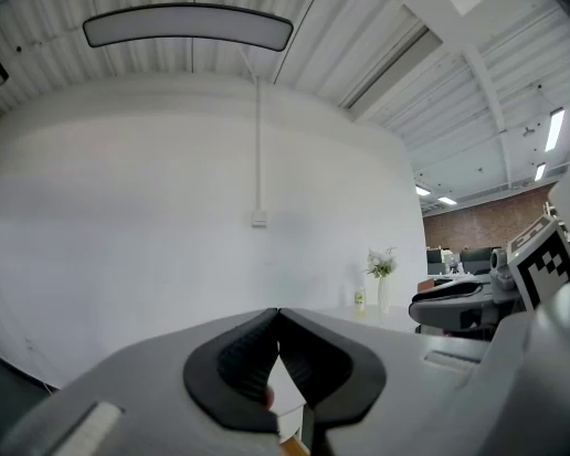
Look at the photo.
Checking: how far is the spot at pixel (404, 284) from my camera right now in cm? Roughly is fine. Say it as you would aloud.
One hundred forty-one centimetres
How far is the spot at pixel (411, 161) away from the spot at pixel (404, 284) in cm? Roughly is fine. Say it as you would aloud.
Two hundred forty-seven centimetres
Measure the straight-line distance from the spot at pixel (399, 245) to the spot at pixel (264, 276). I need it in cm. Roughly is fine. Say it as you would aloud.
One hundred thirty-four centimetres
